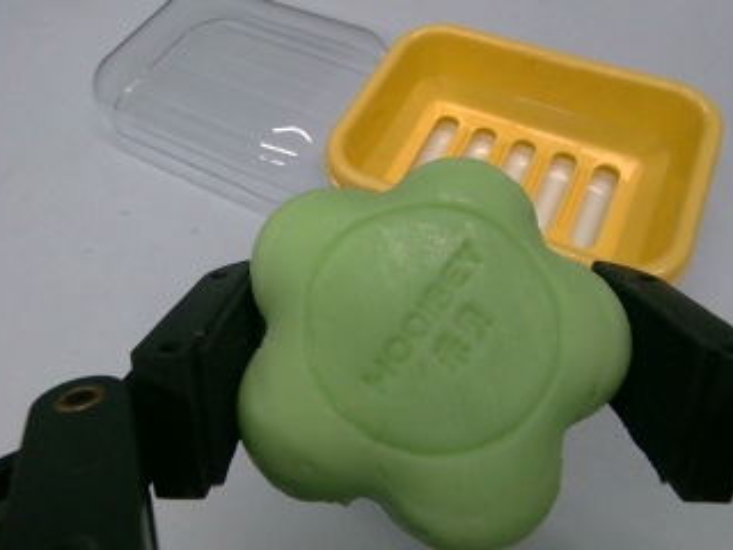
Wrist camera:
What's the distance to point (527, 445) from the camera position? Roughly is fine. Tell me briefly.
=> Looks like 0.07 metres.
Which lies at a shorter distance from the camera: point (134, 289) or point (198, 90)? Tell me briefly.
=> It's point (134, 289).
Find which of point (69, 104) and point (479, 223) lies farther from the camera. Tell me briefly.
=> It's point (69, 104).
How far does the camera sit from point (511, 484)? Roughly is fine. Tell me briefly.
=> Roughly 0.06 metres.
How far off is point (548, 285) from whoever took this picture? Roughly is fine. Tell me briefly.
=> That's 0.07 metres.
